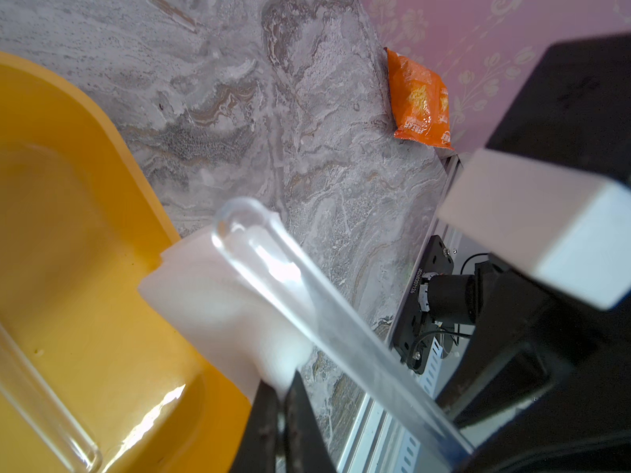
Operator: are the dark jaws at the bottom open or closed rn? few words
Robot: Closed on something white
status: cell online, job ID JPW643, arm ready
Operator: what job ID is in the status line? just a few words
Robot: JPW643
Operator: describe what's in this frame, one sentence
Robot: A clear tube and a soft white piece pinched by dark jaws are close to the camera, over a grey marbled surface with a yellow tray on the left and an orange packet near the top right.
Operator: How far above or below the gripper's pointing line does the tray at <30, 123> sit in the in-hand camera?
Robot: Up by 0.073 metres
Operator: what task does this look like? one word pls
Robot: Wiping
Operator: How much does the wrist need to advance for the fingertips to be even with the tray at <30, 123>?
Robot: 0.093 metres
